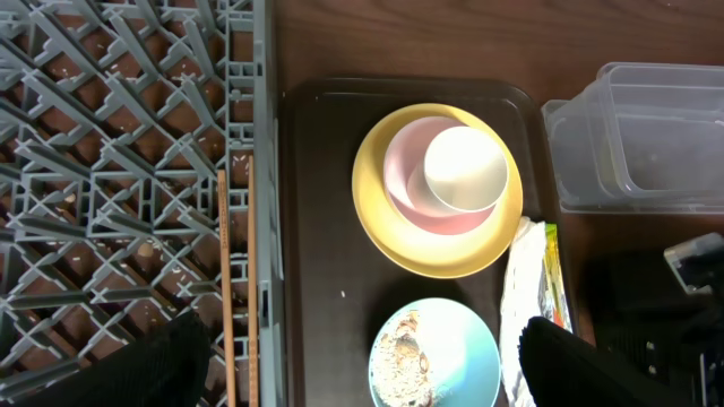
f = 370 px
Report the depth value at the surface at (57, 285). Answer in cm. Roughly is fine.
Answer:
Approximately 30 centimeters.
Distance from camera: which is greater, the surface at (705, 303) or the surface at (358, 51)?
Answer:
The surface at (358, 51).
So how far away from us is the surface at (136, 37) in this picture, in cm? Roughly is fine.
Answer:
Approximately 34 centimeters.
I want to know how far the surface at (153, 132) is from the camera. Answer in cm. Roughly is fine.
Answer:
Approximately 35 centimeters.
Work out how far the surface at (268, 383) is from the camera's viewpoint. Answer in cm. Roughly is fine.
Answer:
Approximately 24 centimeters.
